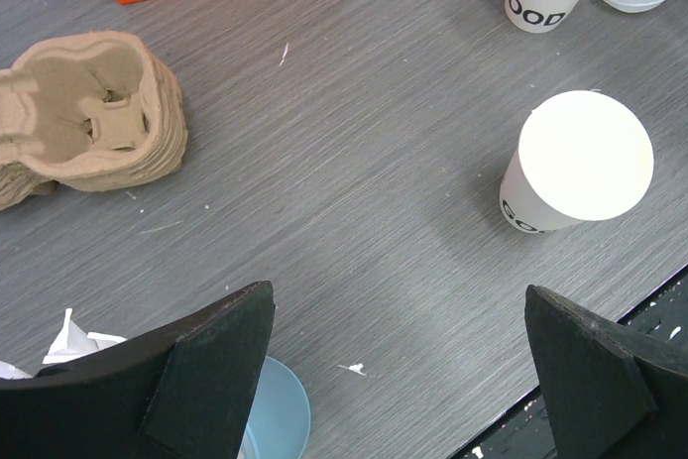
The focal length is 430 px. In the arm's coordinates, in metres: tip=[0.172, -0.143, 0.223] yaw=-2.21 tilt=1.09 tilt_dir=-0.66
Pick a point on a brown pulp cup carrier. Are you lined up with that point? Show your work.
Brown pulp cup carrier: at (85, 128)
Spot straight below the gripper: (392, 316)
Error right in the image ≈ -0.245 m
Error up in the image ≈ 0.144 m
Image right, in the arm's axes = (cos(yaw), sin(yaw)) = (cos(-2.21), sin(-2.21)) = (-0.597, -0.803)
Image up, in the arm's axes = (-sin(yaw), cos(yaw)) = (0.803, -0.597)
Move = error right × image right + error up × image up = -0.245 × (-0.597, -0.803) + 0.144 × (0.803, -0.597) = (0.262, 0.111) m
Target = tip + move = (0.172, -0.143) + (0.262, 0.111) = (0.434, -0.032) m
Length of the move = √(0.262² + 0.111²) = 0.285 m
Lined up (within 0.02 m)? 0.285 ≥ 0.02, so no
